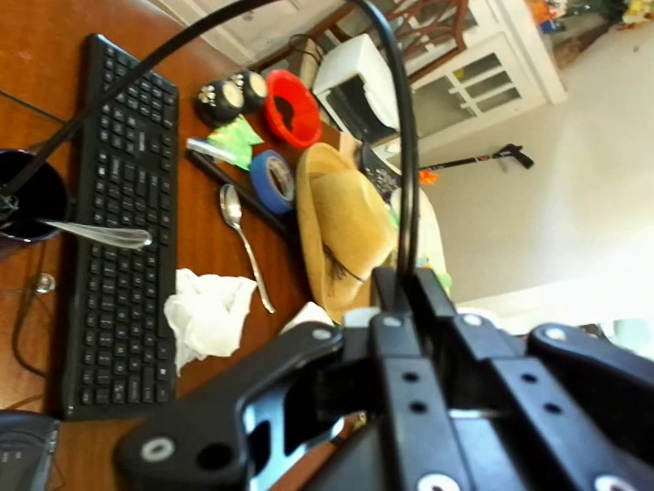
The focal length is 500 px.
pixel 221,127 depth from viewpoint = 0.79 metres.
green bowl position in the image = Green bowl not found.
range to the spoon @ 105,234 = 0.52 metres.
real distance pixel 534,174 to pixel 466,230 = 0.42 metres.
